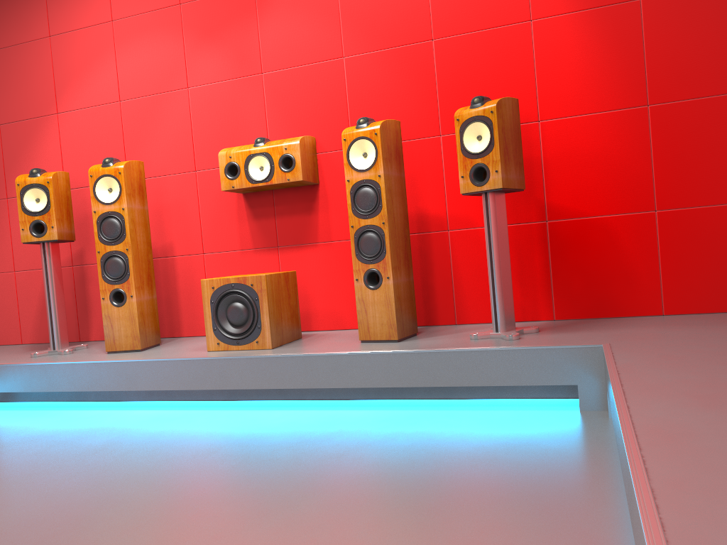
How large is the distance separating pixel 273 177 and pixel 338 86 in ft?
2.05

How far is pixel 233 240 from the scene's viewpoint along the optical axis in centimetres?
374

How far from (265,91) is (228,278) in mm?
1210

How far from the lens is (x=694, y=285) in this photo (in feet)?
9.70

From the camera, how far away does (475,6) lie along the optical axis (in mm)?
3210

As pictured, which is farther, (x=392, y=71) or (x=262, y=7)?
(x=262, y=7)

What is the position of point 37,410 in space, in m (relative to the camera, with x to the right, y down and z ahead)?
(-1.70, 0.72, 3.28)

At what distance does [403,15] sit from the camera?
3332 mm

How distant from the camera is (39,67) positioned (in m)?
4.13

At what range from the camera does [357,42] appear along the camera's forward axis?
342 centimetres

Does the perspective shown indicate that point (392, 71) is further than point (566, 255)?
Yes

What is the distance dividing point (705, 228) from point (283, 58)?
7.76 feet

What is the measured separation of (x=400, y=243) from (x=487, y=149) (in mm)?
596

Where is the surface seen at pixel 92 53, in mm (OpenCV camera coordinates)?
(-1716, -1388, 3989)

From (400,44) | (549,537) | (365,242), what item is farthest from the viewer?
(400,44)

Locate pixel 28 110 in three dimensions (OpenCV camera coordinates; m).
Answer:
(-2.22, -1.08, 4.18)

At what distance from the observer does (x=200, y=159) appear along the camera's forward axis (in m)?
3.78

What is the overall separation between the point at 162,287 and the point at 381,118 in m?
1.72

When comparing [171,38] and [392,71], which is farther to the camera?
[171,38]

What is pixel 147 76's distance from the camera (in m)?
3.87

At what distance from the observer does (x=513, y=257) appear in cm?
322

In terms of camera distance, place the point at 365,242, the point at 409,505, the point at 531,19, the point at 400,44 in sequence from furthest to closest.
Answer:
the point at 400,44 → the point at 531,19 → the point at 365,242 → the point at 409,505

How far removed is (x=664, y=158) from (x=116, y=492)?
8.86ft
